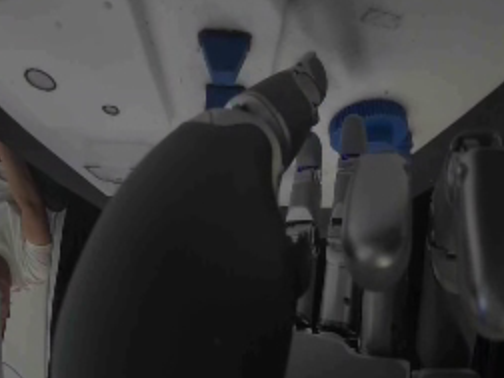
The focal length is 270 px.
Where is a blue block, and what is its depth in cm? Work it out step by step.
Pixel: (223, 51)
Endpoints: (205, 58), (245, 58)
Size in pixels = 245 − 205 = 40 px
Actual size ≈ 1.7 cm
Distance = focal length × actual size / size in pixels = 270 × 1.7 / 40 = 11.5 cm
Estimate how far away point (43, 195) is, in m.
0.87
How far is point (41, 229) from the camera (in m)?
0.87
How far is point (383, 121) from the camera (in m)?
0.17
